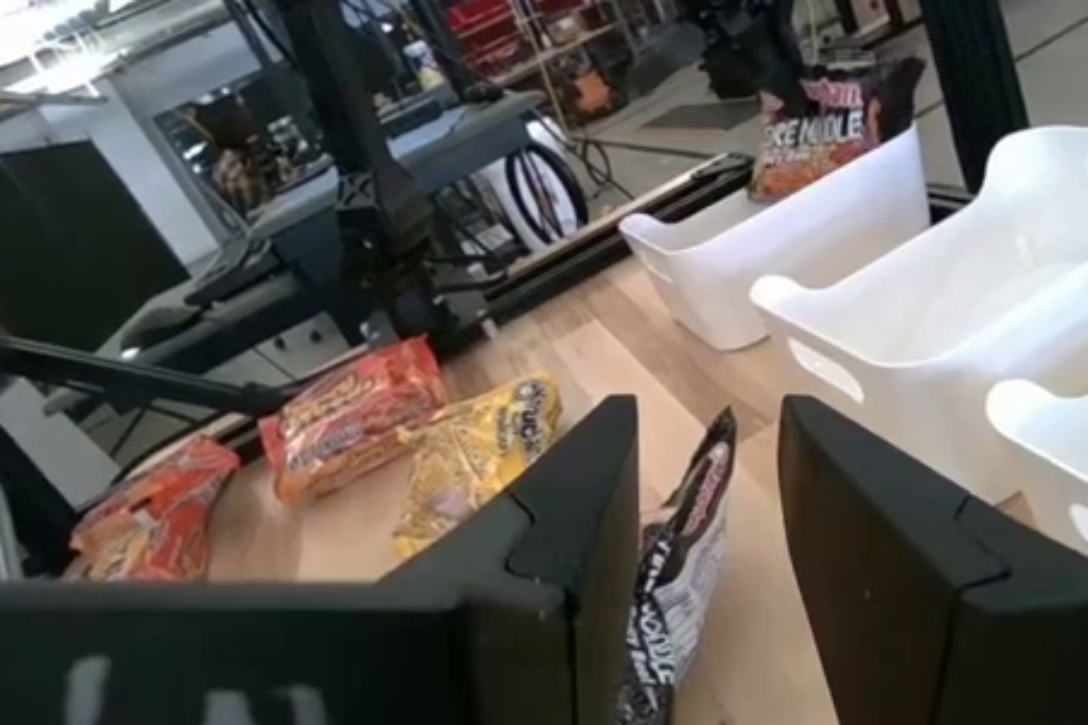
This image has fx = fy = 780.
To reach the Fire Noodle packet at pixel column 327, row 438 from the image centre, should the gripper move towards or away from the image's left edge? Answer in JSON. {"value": "towards"}
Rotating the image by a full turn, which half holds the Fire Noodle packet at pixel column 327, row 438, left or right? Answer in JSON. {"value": "left"}
